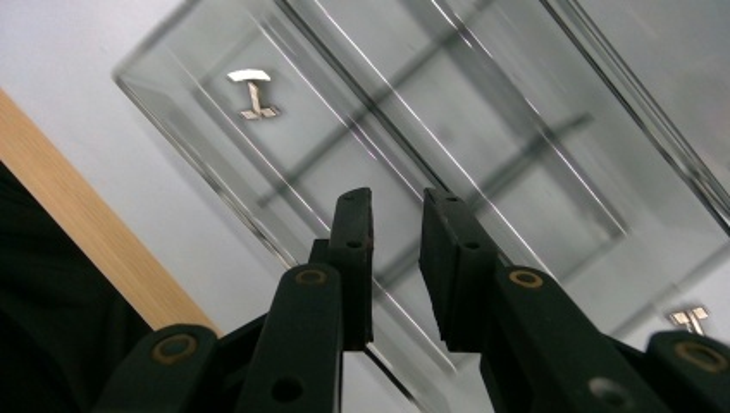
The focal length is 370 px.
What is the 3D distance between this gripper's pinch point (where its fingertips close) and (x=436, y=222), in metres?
0.02

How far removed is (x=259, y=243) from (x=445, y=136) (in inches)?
3.84

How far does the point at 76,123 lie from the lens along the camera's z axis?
0.17 m

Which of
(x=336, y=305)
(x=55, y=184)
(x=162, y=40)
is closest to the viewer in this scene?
(x=336, y=305)

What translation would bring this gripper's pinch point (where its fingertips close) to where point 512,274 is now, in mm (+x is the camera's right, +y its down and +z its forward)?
(21, 5, -38)

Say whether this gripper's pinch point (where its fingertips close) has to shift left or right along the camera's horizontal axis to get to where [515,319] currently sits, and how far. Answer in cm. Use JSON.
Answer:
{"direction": "right", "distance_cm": 1.7}

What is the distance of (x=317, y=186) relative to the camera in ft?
0.55

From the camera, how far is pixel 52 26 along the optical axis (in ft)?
0.53

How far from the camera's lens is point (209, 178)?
0.555ft

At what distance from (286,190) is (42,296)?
193mm

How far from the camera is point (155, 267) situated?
0.639 ft

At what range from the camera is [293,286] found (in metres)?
0.07

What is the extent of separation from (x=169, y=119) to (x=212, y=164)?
0.03m

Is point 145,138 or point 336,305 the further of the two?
point 145,138

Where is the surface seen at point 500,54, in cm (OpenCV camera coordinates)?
(5.9, -6.6, 16.0)

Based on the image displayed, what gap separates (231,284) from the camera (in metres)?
0.17

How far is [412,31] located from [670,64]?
0.11m

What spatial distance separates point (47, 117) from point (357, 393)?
19.2 cm

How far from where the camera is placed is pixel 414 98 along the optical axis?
0.536ft

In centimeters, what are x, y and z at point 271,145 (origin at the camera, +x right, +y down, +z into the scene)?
(-4.1, -2.8, 16.6)

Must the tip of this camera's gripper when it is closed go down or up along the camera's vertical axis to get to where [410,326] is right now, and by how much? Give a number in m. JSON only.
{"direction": "down", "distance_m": 0.048}

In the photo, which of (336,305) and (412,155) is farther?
(412,155)

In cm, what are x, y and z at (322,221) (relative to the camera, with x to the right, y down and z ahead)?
(-1.9, 0.6, 17.1)

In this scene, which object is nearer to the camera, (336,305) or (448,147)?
(336,305)

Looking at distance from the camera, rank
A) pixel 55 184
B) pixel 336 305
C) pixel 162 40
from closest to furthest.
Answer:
pixel 336 305, pixel 162 40, pixel 55 184

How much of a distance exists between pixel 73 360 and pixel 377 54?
268 mm

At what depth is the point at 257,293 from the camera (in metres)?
0.18
